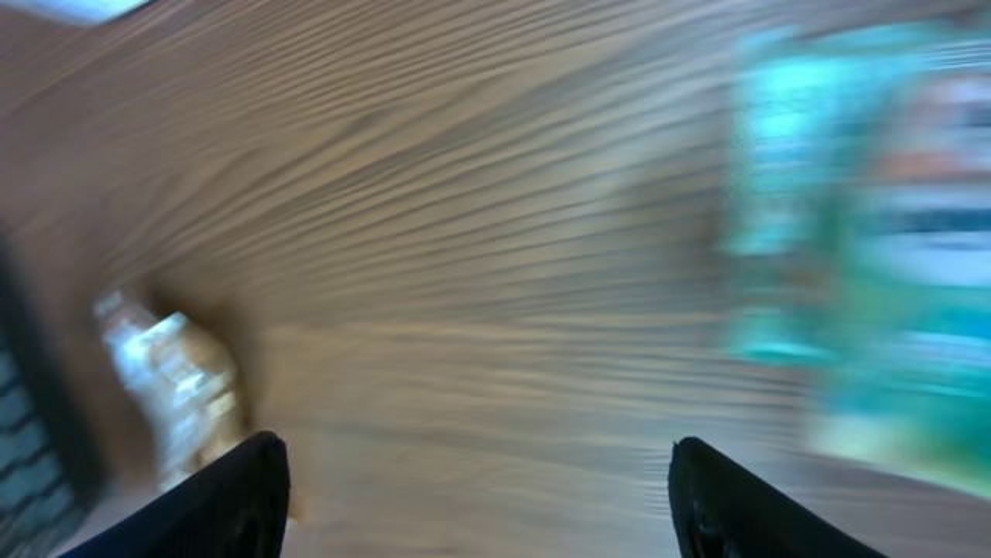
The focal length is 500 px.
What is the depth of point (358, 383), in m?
0.34
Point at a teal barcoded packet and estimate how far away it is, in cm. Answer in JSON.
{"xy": [858, 237], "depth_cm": 18.8}
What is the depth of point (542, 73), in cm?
22.5
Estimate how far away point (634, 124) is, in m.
0.21
